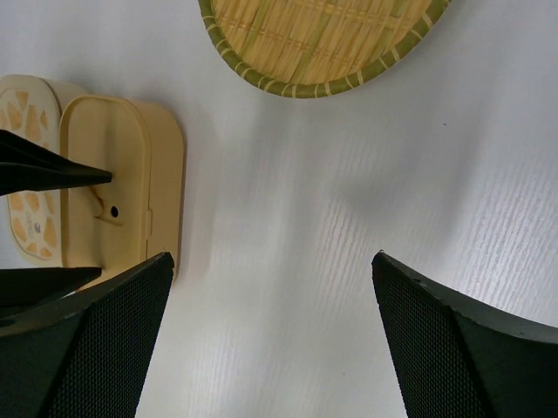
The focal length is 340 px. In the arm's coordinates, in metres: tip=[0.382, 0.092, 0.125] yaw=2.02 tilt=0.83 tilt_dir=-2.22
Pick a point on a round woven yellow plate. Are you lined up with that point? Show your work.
Round woven yellow plate: pixel (323, 39)
Where the gripper would land if lowered vertically: (339, 220)
Error right in the image ≈ -0.010 m
Error up in the image ≈ 0.119 m
Image right, in the arm's axes = (cos(yaw), sin(yaw)) = (cos(2.02), sin(2.02)) = (-0.434, 0.901)
Image up, in the arm's axes = (-sin(yaw), cos(yaw)) = (-0.901, -0.434)
Move = error right * image right + error up * image up = -0.010 * (-0.434, 0.901) + 0.119 * (-0.901, -0.434) = (-0.103, -0.061) m
Goal = tip + move = (0.382, 0.092) + (-0.103, -0.061) = (0.279, 0.031) m
Length of the move = sqrt((-0.103)^2 + (-0.061)^2) = 0.120 m
Lined up (within 0.02 m)? 0.120 >= 0.02, so no
